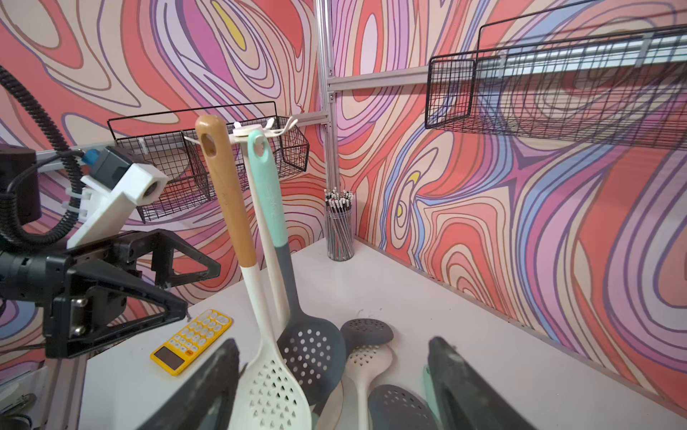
**Question:** Say the depth of the dark skimmer @ (310, 350). Report lengths in cm.
**Answer:** The camera is 32.7 cm from the dark skimmer @ (310, 350).

**Question:** need distance the dark skimmer @ (310, 350) to the spot at pixel (360, 17)
Report lengths in cm.
**Answer:** Approximately 71.7 cm.

**Question:** The spot at pixel (555, 220) and the spot at pixel (312, 52): distance? Report lengths in cm.
**Answer:** 70.1 cm

**Question:** Which would the camera see as farther away: the spot at pixel (555, 220) or the spot at pixel (459, 170)?
**Answer:** That would be the spot at pixel (459, 170).

**Question:** Need the farther of the spot at pixel (598, 384) and the spot at pixel (306, 396) from the camera.
**Answer:** The more distant is the spot at pixel (598, 384).

**Question:** How far is the spot at pixel (598, 384) to the spot at pixel (459, 170)? Report lengths in cm.
**Answer:** Close to 41.2 cm.

**Question:** please estimate depth for the spot at pixel (360, 17)
Report lengths in cm.
**Answer:** About 62.0 cm from the camera.

**Question:** What's the straight distance from the spot at pixel (570, 330) over to the spot at pixel (306, 396)? Report lengths in cm.
**Answer:** I'd say 51.2 cm.

